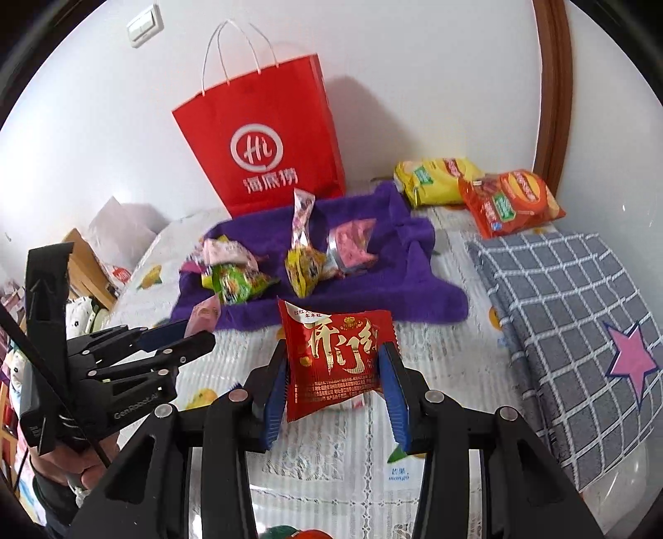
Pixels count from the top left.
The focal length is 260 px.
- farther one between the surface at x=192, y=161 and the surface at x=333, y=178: the surface at x=192, y=161
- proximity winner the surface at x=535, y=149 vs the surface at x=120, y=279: the surface at x=535, y=149
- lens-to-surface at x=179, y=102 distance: 35.2 cm
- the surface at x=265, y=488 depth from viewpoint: 17.1 cm
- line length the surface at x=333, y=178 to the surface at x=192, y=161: 35.1 cm
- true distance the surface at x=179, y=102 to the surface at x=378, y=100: 40.7 cm
